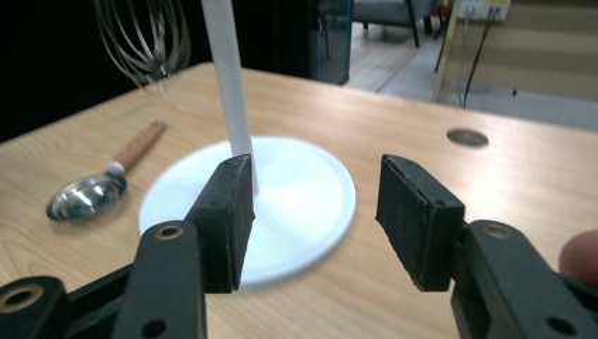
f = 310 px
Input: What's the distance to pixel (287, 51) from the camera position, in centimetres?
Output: About 152.2 centimetres from the camera.
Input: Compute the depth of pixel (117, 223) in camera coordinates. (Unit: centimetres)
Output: I'd estimate 29.2 centimetres.
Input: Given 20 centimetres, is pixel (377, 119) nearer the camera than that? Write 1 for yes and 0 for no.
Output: 0
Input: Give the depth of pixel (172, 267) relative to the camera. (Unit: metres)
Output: Looks like 0.060 metres.
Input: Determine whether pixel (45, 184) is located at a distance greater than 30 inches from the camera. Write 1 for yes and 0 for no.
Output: 0
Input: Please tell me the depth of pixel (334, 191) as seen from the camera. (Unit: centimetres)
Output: Estimated at 30.0 centimetres.
